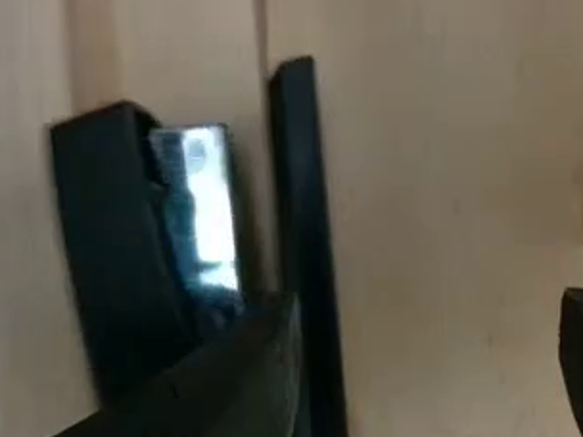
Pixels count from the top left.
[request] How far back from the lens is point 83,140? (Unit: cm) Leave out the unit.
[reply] 12.8
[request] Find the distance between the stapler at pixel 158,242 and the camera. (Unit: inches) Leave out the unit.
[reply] 5.0
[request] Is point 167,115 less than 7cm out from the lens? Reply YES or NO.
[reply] NO.
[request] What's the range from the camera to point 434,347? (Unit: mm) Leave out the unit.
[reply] 152
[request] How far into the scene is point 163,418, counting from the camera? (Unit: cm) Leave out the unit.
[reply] 6.6
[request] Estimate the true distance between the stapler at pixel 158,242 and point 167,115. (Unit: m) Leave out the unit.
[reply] 0.040
